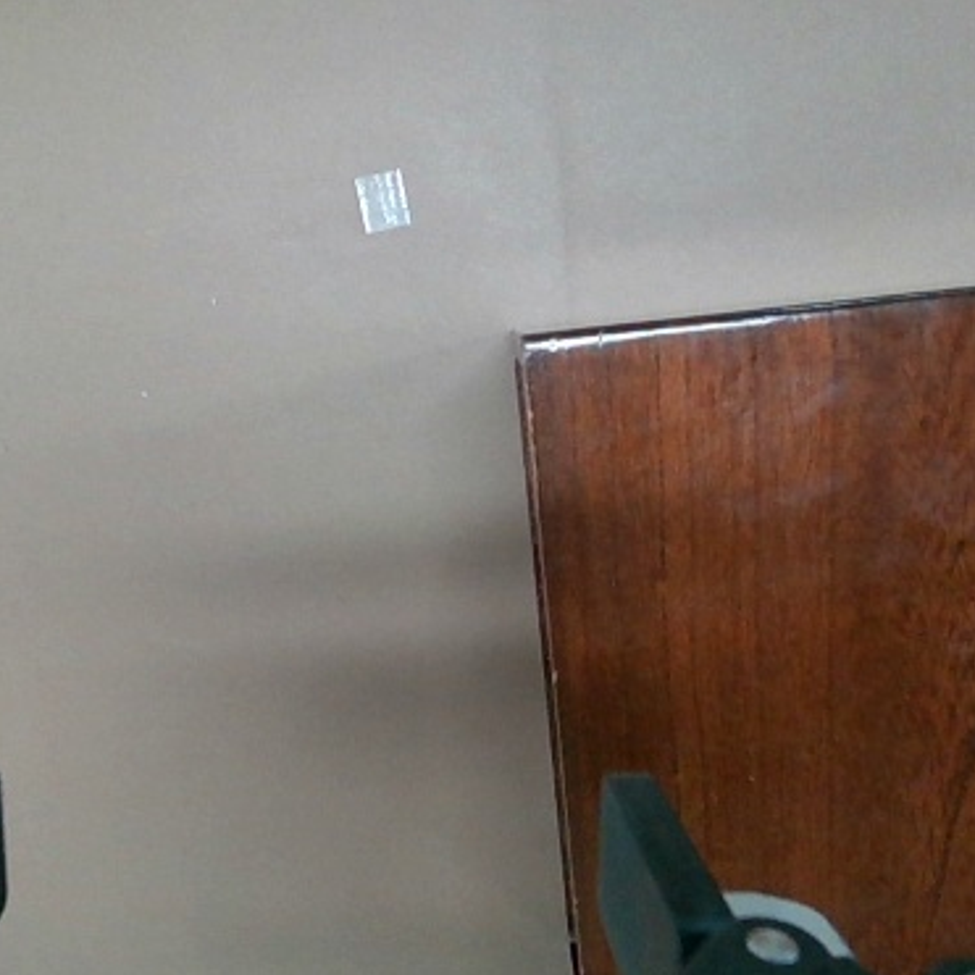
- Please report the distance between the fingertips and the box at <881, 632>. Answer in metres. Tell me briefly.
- 0.238 meters away.
